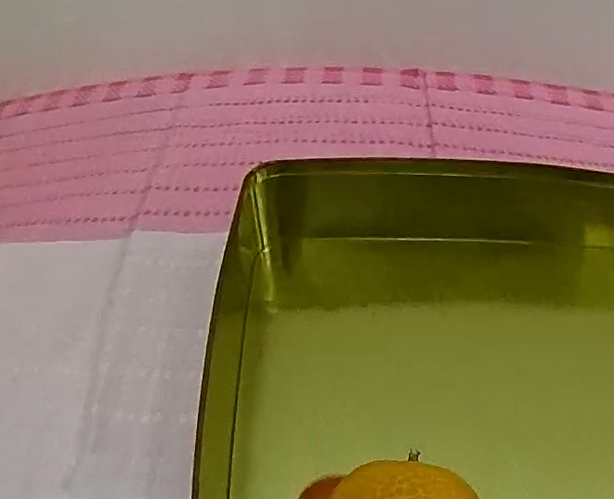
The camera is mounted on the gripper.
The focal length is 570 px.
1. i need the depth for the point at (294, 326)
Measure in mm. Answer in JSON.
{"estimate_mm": 235}
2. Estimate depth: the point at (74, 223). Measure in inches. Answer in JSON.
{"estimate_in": 11.6}
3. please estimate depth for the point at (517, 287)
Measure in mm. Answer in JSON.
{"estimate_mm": 243}
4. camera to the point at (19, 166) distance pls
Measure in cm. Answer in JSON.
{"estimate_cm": 34.2}
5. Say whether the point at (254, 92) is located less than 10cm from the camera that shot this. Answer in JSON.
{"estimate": false}
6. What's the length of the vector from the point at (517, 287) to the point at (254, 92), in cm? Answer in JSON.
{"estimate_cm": 21.2}
